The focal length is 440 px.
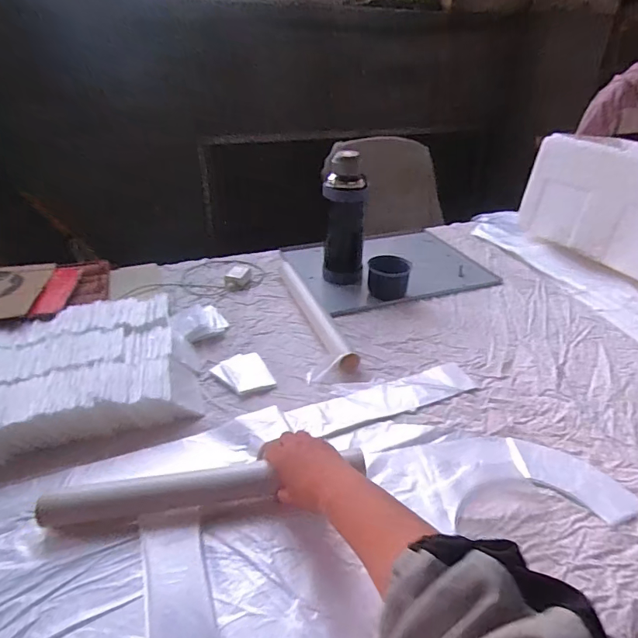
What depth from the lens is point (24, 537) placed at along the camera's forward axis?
471 mm

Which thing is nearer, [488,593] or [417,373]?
[488,593]

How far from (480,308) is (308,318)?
0.355m

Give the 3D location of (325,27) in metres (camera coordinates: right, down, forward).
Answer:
(0.032, -1.412, 2.115)

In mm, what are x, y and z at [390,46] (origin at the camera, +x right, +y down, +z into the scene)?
(367, -1408, 2254)

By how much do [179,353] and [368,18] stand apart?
2.116 meters

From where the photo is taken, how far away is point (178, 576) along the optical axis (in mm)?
440

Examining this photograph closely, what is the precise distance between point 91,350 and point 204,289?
1.048ft

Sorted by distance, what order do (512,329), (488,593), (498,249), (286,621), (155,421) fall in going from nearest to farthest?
(488,593)
(286,621)
(155,421)
(512,329)
(498,249)

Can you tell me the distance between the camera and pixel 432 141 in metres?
2.596

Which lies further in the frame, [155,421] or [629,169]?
[629,169]

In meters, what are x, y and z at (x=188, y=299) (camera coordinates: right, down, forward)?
(-0.271, -0.040, 0.908)

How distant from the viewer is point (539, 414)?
24.98 inches

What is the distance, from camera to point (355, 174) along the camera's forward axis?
884 millimetres

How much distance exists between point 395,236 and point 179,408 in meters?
0.824

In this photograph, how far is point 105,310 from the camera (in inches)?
29.55

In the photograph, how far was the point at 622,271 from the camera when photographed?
923 millimetres

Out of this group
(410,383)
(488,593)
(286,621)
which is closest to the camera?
(488,593)

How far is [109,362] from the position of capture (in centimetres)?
64.2

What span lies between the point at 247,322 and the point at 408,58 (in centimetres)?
210.1

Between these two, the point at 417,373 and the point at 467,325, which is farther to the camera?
the point at 467,325

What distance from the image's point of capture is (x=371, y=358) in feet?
2.421

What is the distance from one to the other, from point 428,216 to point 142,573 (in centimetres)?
149.9
